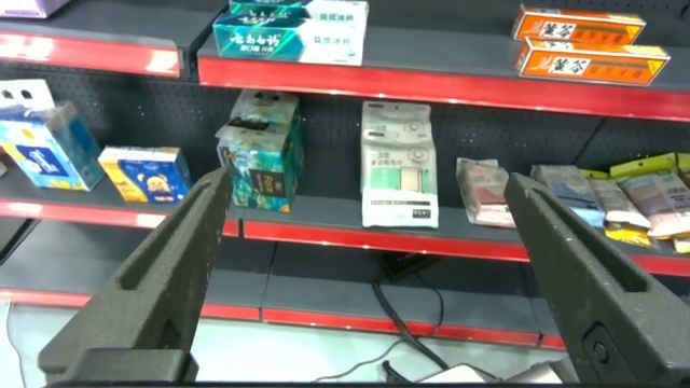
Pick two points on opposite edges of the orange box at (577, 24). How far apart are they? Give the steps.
Physical span ≈ 19.6 cm
Edge pixels: (515, 21), (642, 28)
Span in the image = √((642 - 515)² + (28 - 21)²) = 127 px
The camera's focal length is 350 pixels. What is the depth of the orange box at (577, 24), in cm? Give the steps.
Distance = focal length × physical span / span in the image = 350 × 19.6 / 127 = 54.0 cm
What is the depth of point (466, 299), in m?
1.130
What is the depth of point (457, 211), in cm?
85.9
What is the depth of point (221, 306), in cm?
101.9
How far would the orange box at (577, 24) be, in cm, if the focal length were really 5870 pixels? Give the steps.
Distance = focal length × physical span / span in the image = 5870 × 19.6 / 127 = 905.9 cm
